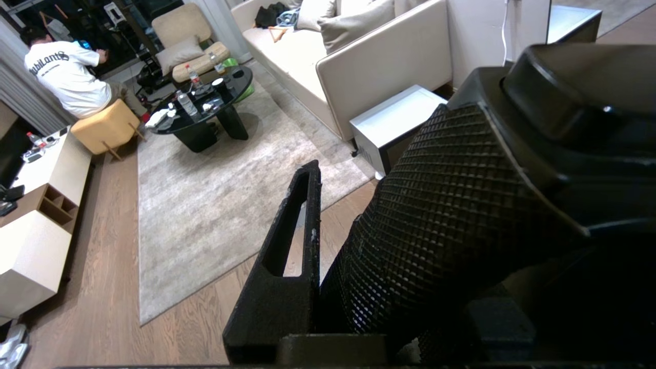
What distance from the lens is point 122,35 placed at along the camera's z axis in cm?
447.9

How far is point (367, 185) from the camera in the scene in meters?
1.958

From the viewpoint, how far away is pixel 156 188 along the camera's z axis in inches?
112.94

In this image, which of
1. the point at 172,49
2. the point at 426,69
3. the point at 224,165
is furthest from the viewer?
the point at 172,49

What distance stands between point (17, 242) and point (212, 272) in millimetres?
1343

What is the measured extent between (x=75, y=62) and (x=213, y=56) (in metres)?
1.183

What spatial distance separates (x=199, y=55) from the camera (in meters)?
3.541

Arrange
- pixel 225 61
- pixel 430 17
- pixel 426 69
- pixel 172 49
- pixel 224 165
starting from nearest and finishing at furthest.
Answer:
pixel 430 17 → pixel 426 69 → pixel 224 165 → pixel 225 61 → pixel 172 49

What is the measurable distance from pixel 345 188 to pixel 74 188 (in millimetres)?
2566

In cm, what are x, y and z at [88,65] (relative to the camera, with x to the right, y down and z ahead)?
(-224.6, -114.1, 305.8)

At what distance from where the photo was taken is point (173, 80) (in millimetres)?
3531

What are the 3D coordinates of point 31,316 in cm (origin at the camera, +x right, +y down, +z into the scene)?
(-208.1, 90.1, 228.8)

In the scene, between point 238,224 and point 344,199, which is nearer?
point 344,199

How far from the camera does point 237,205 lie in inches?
91.09

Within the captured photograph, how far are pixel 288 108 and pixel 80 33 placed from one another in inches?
136.87

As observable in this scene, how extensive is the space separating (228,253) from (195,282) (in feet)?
0.809

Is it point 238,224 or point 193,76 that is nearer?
point 238,224

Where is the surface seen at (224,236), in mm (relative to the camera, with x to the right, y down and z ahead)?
(-682, 313, 2137)

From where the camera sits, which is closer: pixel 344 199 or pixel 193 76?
pixel 344 199

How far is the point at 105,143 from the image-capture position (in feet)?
11.014

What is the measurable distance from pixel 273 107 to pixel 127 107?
5.393ft

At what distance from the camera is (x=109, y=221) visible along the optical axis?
278.3 centimetres

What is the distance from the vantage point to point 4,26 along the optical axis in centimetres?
320.9
